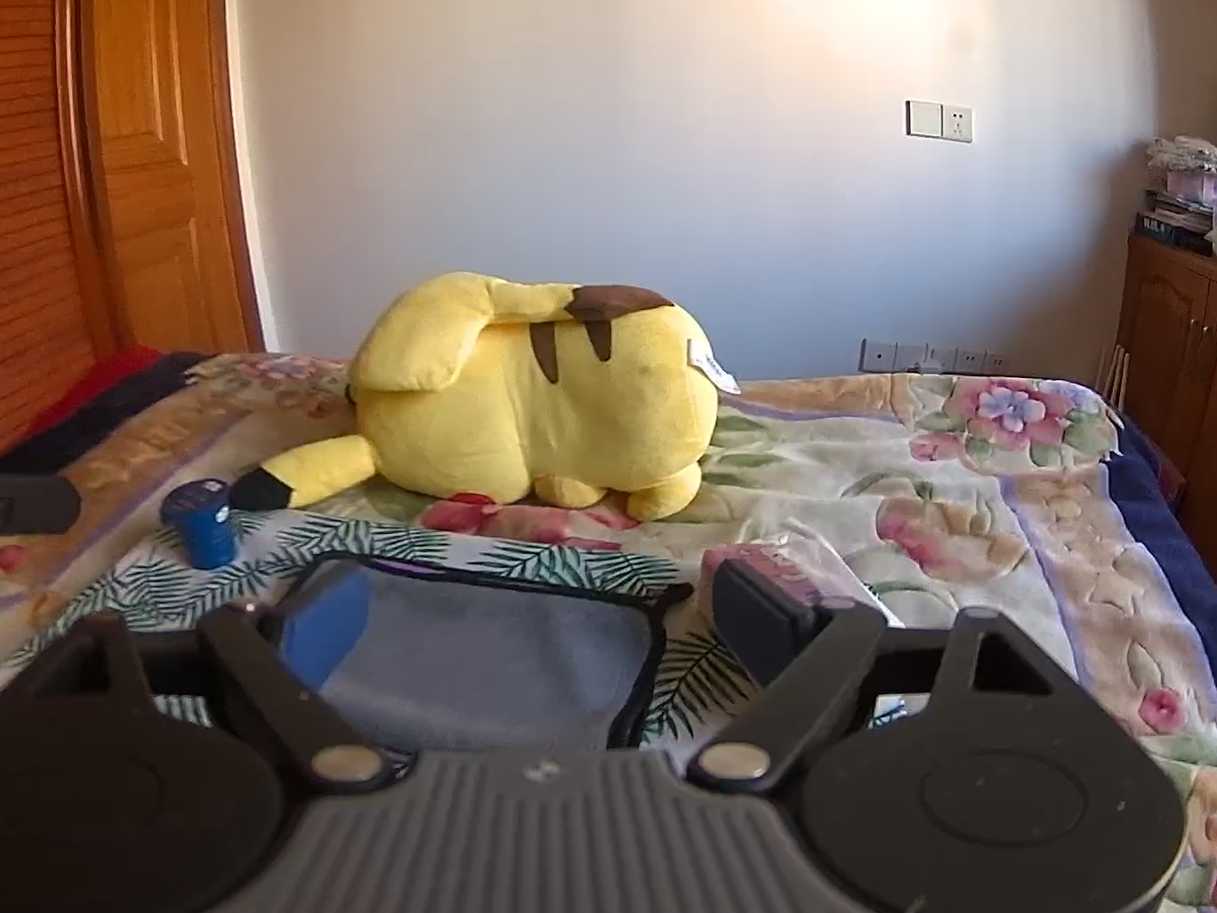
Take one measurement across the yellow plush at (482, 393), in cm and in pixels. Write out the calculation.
Real span ≈ 21.8 cm
Edge pixels: (480, 493), (486, 276)
Apparent span = √((486 − 480)² + (493 − 276)²) = 217 px
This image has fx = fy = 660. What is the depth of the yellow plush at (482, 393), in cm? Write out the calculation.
Distance = focal length × real span / apparent span = 660 × 21.8 / 217 = 66.3 cm
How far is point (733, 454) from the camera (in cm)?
72.2
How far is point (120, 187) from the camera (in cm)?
132.5
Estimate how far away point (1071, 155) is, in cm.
111.1
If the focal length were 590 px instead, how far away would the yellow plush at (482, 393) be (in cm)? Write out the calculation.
Distance = focal length × real span / apparent span = 590 × 21.8 / 217 = 59.3 cm
